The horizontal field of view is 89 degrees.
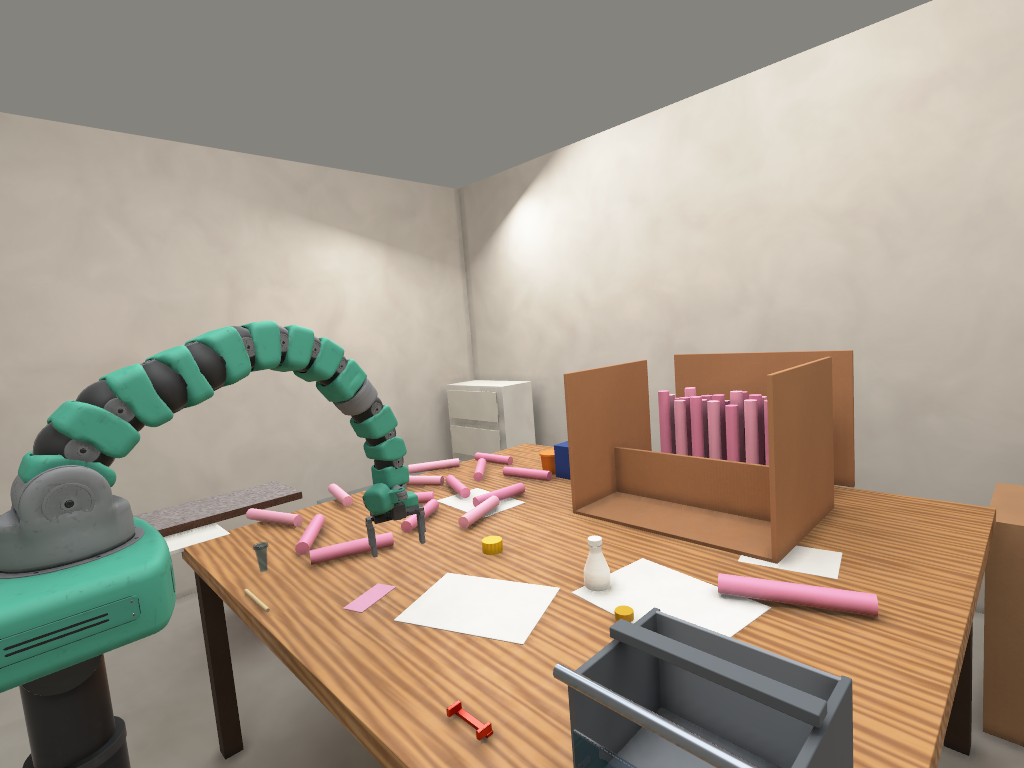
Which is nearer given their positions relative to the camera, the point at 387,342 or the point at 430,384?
the point at 387,342

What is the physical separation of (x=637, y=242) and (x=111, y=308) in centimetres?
298.8

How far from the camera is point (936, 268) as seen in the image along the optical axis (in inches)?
88.71

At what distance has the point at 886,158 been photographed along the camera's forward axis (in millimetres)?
2328

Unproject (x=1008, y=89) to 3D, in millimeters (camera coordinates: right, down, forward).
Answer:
(1926, -1142, 2033)

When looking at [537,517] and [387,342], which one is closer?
[537,517]

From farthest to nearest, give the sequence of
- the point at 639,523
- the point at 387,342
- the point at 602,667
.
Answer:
1. the point at 387,342
2. the point at 639,523
3. the point at 602,667

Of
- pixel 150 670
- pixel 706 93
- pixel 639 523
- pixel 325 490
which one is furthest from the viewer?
pixel 325 490

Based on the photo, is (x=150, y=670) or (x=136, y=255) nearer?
(x=150, y=670)

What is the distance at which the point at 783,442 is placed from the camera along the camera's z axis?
4.369 feet

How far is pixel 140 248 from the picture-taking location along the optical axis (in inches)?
113.03

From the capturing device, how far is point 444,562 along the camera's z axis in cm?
148.1

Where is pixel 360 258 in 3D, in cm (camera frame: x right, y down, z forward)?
(-109.4, -90.6, 378.4)

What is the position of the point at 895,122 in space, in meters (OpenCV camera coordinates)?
(1.676, -1.143, 2.290)

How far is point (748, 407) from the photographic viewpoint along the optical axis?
1846 millimetres

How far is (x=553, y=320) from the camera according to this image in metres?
3.829

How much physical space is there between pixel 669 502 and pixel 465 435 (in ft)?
7.945

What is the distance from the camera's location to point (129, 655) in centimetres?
248.1

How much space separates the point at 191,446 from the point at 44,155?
162.7 centimetres

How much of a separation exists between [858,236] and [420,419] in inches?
120.81

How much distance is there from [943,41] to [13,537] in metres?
3.260

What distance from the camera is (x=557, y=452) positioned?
2.213m

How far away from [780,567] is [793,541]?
0.135 meters
